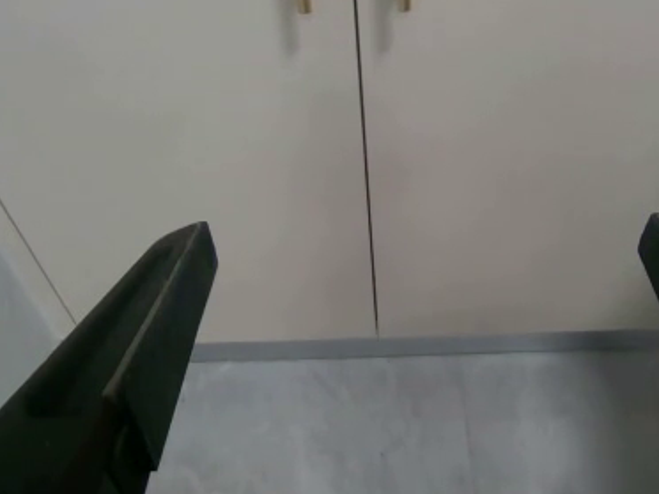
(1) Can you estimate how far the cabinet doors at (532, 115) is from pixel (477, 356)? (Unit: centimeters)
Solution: About 42.4 centimeters.
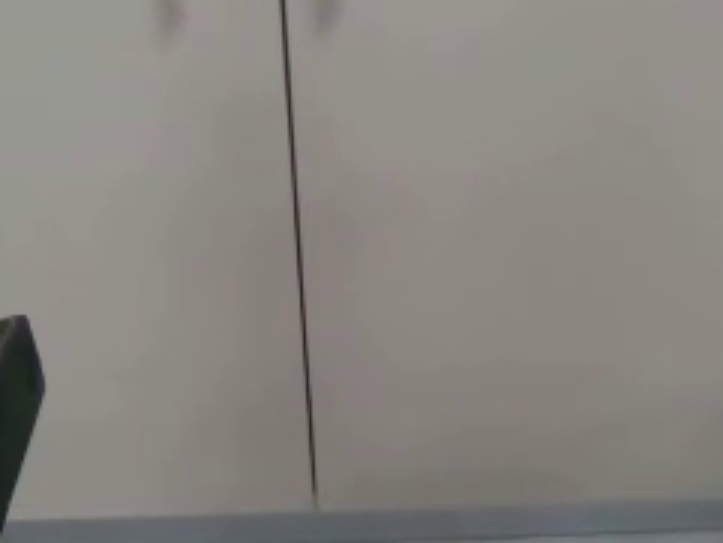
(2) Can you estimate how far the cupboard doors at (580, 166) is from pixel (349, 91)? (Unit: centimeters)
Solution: About 14.4 centimeters.
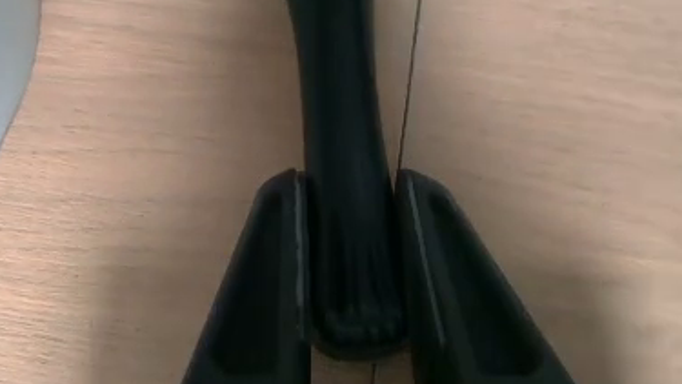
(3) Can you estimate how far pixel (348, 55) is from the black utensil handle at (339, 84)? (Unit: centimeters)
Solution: About 0.7 centimeters.
